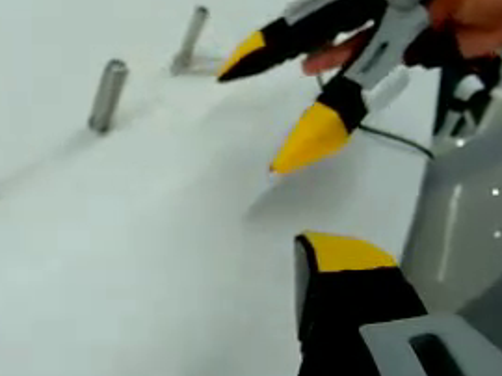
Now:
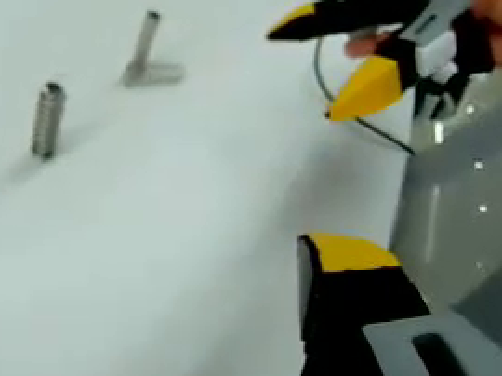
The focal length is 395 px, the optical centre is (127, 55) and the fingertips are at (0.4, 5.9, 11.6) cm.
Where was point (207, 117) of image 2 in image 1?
[246, 106]
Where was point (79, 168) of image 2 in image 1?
[130, 146]
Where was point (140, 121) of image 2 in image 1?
[186, 107]
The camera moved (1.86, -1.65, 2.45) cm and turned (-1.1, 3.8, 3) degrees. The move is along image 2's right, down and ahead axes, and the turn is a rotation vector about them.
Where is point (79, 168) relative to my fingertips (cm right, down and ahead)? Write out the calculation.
Match in image 1: (130, 146)
Lens distortion: too large to triangulate
Depth ≈ 24.8 cm
Right of the camera ≈ -3.1 cm
Down from the camera ≈ 7.3 cm
Offset = (right, down, depth) − fingertips = (-3.1, 7.3, 24.8) − (0.4, 5.9, 11.6) = (-3.5, 1.4, 13.2) cm
Between the fingers? no
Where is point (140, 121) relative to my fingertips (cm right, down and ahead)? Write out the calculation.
Match in image 1: (186, 107)
Lens distortion: small
Without the rotation = (186, 107) rotated by (1.1, -3.8, -3) degrees = (162, 96)
Shift in y = 96 − 121 = -25 px
Pixels from centre = 96 − 55 = 41 px
Depth = (focal length × move down − pixels from centre × move ahead) ÷ shift = (395 × (-1.65) − 41 × 2.45) ÷ (-25) = (-651.75 − 100.45) ÷ (-25) = -752.2 ÷ (-25) = 30.1 cm
Right of the camera = (x − centre x) × depth ÷ focal length = (140 − 127) × 30.1 ÷ 395 = 1.0 cm
Down from the camera = (y − centre y) × depth ÷ focal length = (121 − 55) × 30.1 ÷ 395 = 5.0 cm
Offset = (right, down, depth) − fingertips = (1.0, 5.0, 30.1) − (0.4, 5.9, 11.6) = (0.6, -0.9, 18.5) cm
Between the fingers? no
